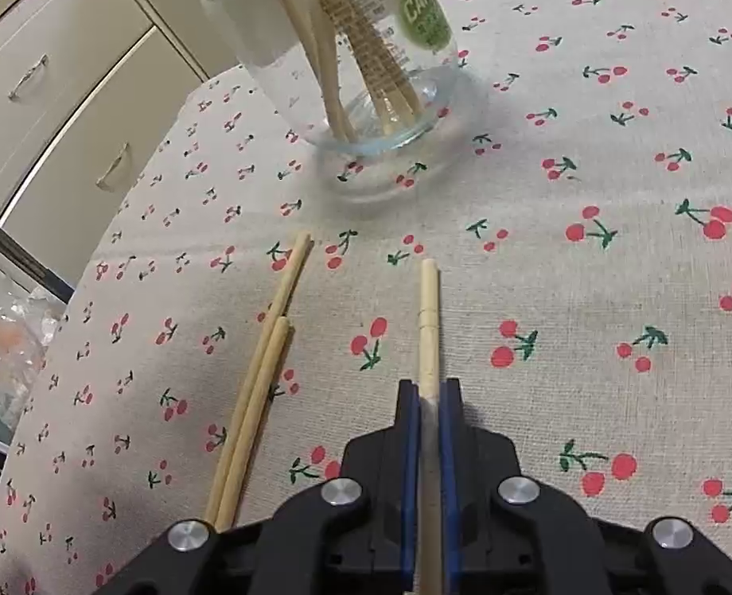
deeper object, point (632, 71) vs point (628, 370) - point (632, 71)
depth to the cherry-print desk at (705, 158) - 125 millimeters
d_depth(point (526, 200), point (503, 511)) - 83 millimeters
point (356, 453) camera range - 96 millimeters
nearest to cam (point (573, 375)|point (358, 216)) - point (573, 375)
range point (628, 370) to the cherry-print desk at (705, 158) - 78 millimeters
